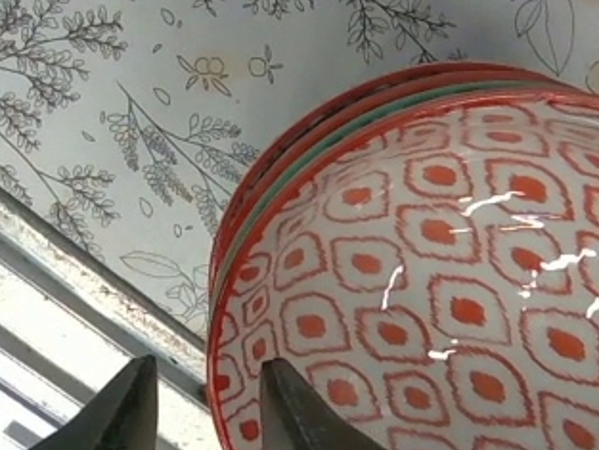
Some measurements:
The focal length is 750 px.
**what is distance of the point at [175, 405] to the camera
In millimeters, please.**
273 mm

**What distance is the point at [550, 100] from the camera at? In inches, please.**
5.5 in

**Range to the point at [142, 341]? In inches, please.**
10.4 in

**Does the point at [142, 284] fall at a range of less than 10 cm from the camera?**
No

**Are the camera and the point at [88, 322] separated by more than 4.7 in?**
Yes

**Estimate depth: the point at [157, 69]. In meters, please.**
0.230 m

